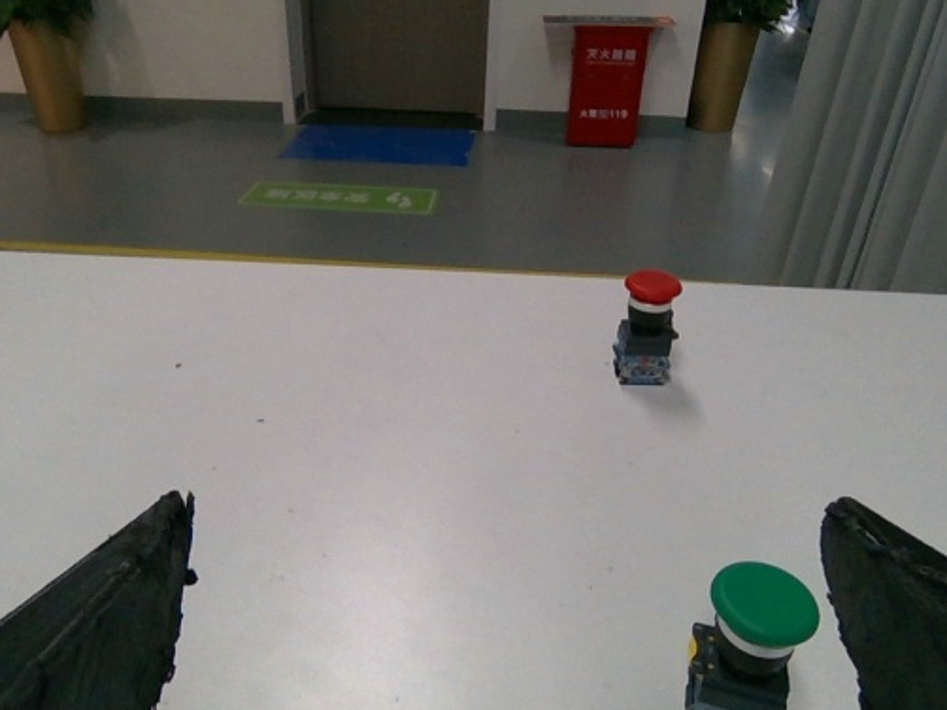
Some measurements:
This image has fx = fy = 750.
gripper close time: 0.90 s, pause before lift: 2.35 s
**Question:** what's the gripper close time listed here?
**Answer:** the gripper close time is 0.90 s.

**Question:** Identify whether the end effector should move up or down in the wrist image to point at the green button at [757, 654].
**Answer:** down

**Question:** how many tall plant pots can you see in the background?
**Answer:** two

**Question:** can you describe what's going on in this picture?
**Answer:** a white tabletop has a red push button and a green push button standing on it, with dark gripper fingers at the lower left and right. behind the table there's a grey floor with a blue mat by a door, a red fire equipment box, some plants and a pale curtain.

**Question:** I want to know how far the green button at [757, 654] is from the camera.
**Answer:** 24.7 cm

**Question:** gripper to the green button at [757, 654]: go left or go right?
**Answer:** right

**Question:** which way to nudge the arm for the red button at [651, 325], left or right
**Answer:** right

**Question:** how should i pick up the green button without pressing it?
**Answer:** grip it by the sides of its dark body and don't push down on the cap.

